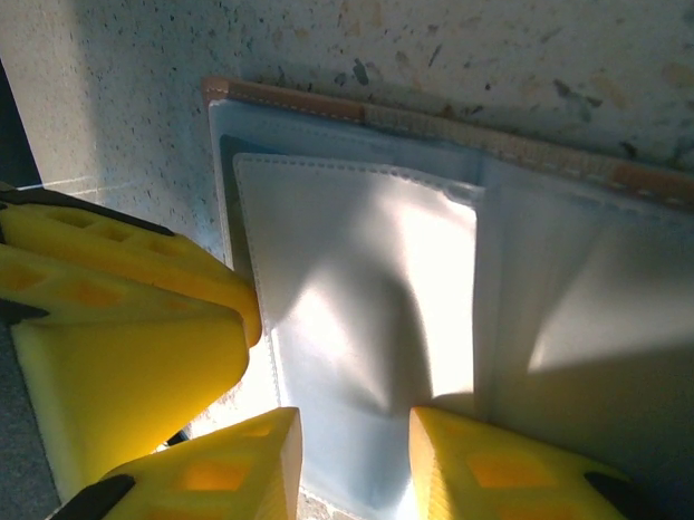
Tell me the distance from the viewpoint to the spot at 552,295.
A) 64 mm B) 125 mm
A
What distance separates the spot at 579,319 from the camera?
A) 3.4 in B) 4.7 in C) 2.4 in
C
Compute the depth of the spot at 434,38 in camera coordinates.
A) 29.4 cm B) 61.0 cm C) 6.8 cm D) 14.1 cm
C
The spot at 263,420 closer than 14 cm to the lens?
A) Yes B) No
A
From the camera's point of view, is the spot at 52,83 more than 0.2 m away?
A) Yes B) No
A
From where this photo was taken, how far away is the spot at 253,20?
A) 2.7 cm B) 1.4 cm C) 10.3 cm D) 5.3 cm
C
